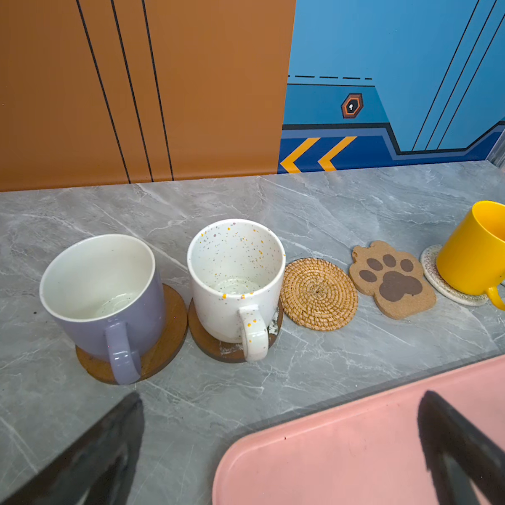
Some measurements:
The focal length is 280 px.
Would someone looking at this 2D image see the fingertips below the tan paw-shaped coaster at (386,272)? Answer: Yes.
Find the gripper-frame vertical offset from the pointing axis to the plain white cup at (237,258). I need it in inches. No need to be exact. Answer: The gripper's vertical error to the plain white cup at (237,258), expressed in its own frame, is 3 in down.
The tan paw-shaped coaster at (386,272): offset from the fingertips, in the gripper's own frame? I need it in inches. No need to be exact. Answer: Move the gripper 6 in to the right, 5 in down and 11 in forward.
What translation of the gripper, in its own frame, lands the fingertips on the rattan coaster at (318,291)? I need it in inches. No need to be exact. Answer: In the end effector's own frame, reaching the rattan coaster at (318,291) takes a move of 2 in to the right, 5 in down and 10 in forward.
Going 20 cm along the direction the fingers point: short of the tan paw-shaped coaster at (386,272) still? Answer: Yes
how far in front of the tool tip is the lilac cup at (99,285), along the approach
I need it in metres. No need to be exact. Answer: Approx. 0.18 m.
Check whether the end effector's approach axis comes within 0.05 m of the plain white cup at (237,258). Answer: No
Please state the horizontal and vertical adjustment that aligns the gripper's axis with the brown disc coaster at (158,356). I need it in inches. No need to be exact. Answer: Aligning the claw with the brown disc coaster at (158,356) in the gripper's own frame takes 5 in to the left and 5 in down.
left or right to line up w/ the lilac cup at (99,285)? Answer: I'd say left.
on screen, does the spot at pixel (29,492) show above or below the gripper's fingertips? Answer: In the photo, the spot at pixel (29,492) is below the gripper's fingertips.
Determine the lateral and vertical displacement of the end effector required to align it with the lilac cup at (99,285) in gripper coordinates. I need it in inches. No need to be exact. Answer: The alignment correction needed for the lilac cup at (99,285) in the gripper's frame is 7 in to the left and 3 in down.
